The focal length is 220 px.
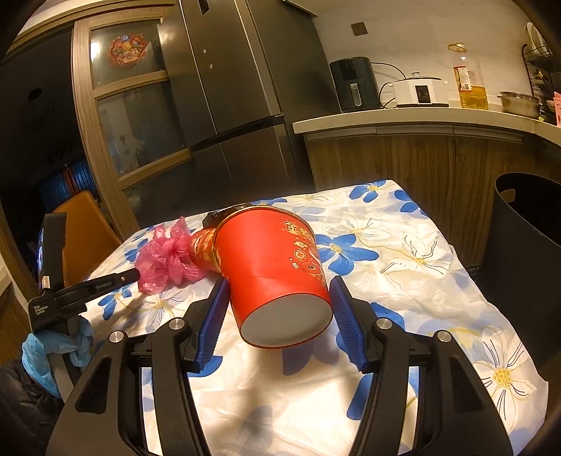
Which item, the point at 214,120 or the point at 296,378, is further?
the point at 214,120

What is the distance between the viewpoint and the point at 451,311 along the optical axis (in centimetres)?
13.5

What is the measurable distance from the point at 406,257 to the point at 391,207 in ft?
0.460

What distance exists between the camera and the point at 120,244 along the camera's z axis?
0.994 metres

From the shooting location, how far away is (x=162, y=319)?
0.715 feet

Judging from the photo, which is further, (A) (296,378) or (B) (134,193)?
(B) (134,193)

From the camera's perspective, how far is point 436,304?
14.7 cm

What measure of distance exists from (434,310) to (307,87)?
108.7 cm

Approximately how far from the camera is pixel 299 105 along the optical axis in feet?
2.862

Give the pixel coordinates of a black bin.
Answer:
[526,252]

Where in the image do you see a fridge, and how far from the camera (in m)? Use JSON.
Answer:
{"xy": [231, 88], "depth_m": 0.774}

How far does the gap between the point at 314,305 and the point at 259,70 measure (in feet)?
2.845

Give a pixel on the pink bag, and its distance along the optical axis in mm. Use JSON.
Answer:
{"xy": [164, 259], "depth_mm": 259}

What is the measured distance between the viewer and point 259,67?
0.665 metres

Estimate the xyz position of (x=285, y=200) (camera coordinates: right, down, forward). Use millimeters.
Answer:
(14, -65, 490)

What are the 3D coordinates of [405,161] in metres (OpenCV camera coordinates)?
(0.455, -0.244, 0.656)

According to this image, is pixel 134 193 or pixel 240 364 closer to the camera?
pixel 240 364

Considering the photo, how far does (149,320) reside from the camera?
0.716ft

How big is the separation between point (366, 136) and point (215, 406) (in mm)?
845

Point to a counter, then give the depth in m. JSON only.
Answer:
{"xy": [403, 117], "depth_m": 0.565}

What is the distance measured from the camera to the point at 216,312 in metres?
0.088
